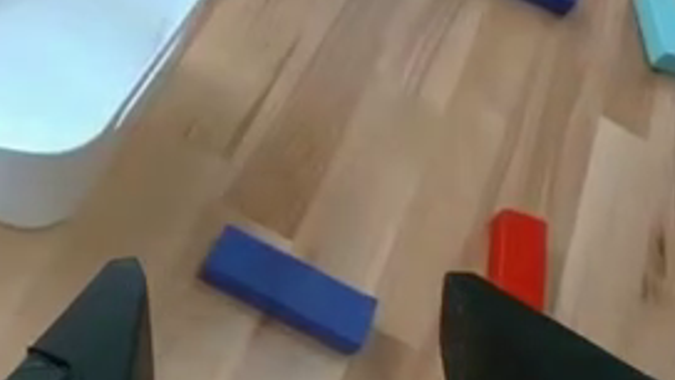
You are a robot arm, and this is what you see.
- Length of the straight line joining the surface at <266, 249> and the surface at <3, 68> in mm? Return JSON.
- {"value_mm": 147}
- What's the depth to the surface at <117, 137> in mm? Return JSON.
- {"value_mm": 328}
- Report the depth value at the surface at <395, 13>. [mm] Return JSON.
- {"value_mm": 467}
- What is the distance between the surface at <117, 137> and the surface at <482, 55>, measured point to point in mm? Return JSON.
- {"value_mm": 236}
